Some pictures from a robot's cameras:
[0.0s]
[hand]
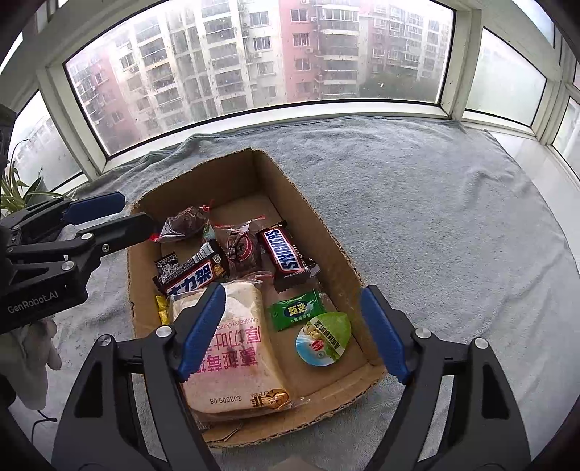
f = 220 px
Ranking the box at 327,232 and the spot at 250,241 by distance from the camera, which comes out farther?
spot at 250,241
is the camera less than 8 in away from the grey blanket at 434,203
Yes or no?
No
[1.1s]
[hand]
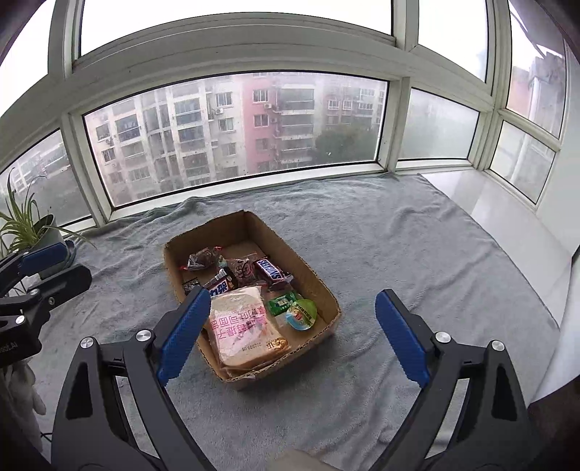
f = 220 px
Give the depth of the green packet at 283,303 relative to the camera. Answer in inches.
12.2
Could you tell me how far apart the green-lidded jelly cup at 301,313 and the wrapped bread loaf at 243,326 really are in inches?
3.2
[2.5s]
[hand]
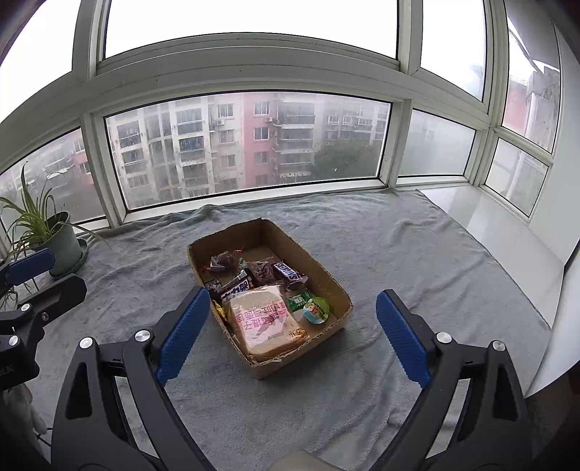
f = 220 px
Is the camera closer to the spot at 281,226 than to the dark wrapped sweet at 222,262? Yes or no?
No
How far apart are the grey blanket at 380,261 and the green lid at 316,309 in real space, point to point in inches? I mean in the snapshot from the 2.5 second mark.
8.1
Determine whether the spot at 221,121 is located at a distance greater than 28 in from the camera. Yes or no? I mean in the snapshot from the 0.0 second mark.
No
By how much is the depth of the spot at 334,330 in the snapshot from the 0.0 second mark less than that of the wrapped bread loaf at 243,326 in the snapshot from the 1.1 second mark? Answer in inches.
3.3
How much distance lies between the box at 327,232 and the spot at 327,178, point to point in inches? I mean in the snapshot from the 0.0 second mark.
5.9
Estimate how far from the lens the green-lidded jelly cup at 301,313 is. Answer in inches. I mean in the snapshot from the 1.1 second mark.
11.1
